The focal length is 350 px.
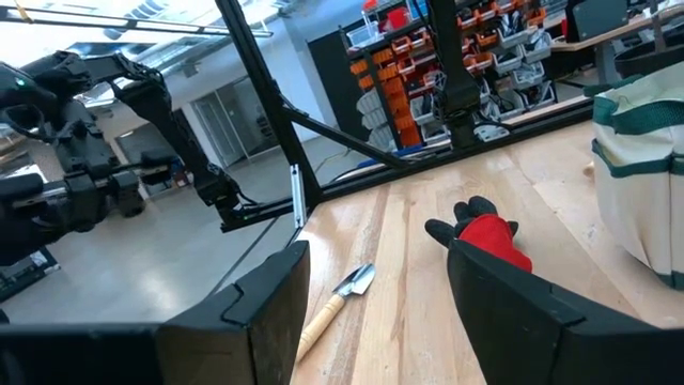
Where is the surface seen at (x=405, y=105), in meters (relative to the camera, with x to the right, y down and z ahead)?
(0.474, -0.677, 2.649)

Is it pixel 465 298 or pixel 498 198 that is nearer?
pixel 465 298

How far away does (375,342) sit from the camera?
345 mm

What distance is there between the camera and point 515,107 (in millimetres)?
2220

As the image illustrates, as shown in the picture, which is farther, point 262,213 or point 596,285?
point 262,213

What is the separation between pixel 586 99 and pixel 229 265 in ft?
8.665

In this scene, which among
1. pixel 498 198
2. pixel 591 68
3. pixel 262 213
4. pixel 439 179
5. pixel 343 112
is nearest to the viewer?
pixel 498 198

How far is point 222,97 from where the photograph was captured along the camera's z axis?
483.0 cm

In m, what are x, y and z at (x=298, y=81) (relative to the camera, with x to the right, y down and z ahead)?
(-0.638, -1.585, 4.891)

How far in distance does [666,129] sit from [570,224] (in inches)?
6.97

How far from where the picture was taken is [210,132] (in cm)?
492.4

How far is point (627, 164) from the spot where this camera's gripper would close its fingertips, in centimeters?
25.9

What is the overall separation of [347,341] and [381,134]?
106.27 inches

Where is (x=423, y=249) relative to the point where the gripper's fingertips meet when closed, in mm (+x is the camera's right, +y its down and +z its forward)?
(98, 57, 358)

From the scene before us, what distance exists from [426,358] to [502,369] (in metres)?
0.255

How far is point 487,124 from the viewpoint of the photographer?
2.454ft

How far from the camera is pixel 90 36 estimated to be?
421.3 centimetres

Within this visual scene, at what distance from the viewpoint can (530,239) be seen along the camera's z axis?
397 mm

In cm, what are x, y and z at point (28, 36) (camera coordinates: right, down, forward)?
(-343.8, -170.8, 373.8)

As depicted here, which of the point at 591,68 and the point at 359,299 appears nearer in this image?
the point at 359,299

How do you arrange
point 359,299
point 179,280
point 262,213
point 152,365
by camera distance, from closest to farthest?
point 152,365
point 359,299
point 262,213
point 179,280

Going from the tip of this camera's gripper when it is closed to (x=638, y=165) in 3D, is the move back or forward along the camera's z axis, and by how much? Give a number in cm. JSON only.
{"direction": "forward", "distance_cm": 14.5}

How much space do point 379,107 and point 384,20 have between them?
26.76 inches

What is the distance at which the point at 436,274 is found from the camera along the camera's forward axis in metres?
0.408

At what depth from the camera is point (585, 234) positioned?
367 mm

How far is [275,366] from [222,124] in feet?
17.156

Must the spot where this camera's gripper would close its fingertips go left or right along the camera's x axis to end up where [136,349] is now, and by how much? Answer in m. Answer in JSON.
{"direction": "left", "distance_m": 0.032}
